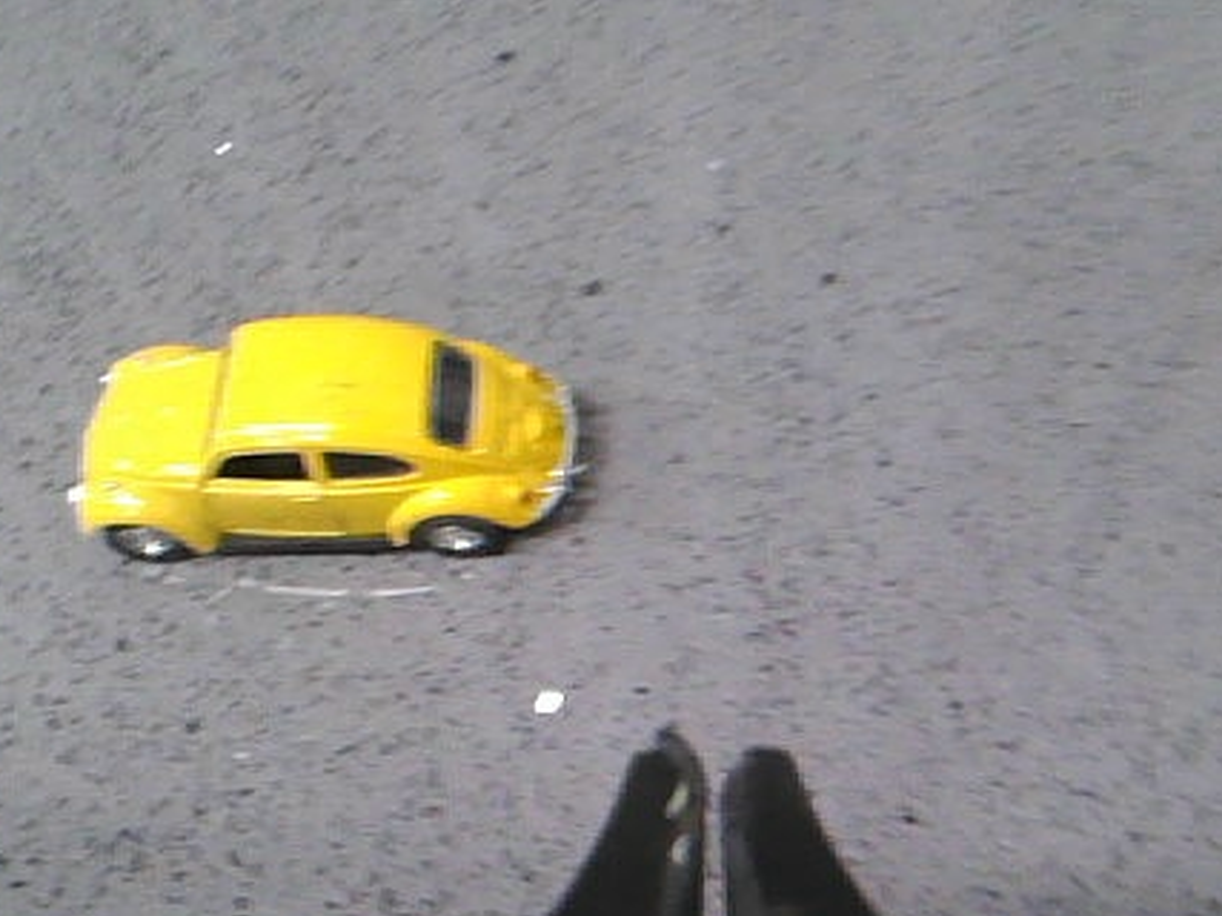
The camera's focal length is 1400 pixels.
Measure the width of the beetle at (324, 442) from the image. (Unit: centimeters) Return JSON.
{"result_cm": 5}
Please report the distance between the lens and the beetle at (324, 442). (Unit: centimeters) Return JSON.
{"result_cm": 29}
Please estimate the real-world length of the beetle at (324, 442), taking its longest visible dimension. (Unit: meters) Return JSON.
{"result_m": 0.11}
